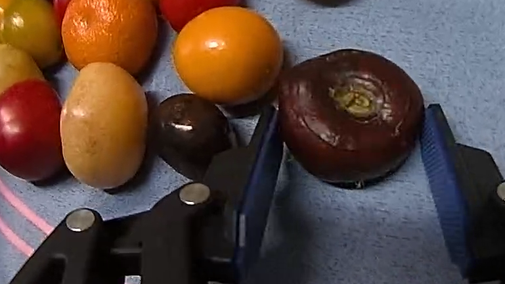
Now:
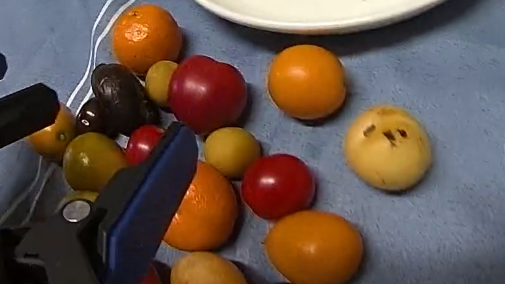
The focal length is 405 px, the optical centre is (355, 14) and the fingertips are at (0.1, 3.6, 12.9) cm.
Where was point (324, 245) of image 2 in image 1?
[231, 40]
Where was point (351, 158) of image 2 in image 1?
out of view
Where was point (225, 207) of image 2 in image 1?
[138, 20]
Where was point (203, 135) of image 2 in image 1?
out of view
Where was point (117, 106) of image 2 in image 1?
out of view
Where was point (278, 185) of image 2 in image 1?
out of view
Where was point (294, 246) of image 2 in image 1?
[198, 44]
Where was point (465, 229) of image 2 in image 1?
[413, 37]
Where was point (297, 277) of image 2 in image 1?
[201, 85]
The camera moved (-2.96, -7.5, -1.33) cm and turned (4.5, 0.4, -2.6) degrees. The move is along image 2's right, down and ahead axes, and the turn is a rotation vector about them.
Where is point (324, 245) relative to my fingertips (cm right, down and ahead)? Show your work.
Same point in image 1: (231, 40)
Lens distortion: too large to triangulate
Depth by eye ≈ 13.7 cm
Right of the camera ≈ -1.2 cm
Down from the camera ≈ 8.9 cm
From the fingertips = (right, down, depth) - fingertips = (-1.2, 8.9, 13.7) - (0.1, 3.6, 12.9) = (-1.3, 5.3, 0.8) cm
Between the fingers? no
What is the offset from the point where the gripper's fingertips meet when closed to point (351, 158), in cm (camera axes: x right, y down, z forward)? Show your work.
Same point in image 1: out of view, so can't triangulate
Depth by eye ≈ 16.7 cm
Right of the camera ≈ -0.2 cm
Down from the camera ≈ 6.2 cm
From the fingertips = (right, down, depth) - fingertips = (-0.2, 6.2, 16.7) - (0.1, 3.6, 12.9) = (-0.3, 2.6, 3.8) cm
Between the fingers? no
